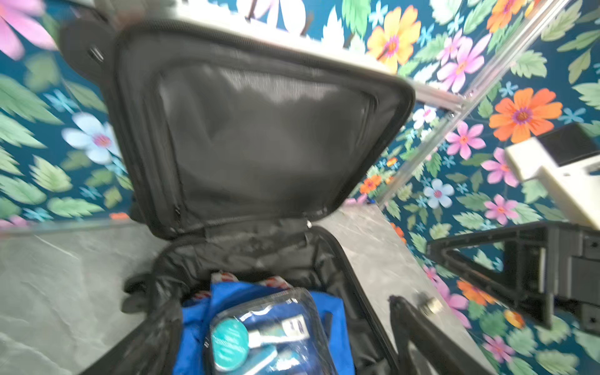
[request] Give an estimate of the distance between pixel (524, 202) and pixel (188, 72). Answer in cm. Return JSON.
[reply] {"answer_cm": 77.9}
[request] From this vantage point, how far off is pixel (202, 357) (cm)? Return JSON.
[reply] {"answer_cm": 30.5}
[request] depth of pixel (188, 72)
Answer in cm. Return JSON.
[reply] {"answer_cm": 21.7}
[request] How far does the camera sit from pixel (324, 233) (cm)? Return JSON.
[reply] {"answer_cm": 50.1}
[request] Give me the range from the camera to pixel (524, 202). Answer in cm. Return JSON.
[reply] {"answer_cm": 52.6}
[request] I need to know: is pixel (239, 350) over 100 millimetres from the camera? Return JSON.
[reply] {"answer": true}
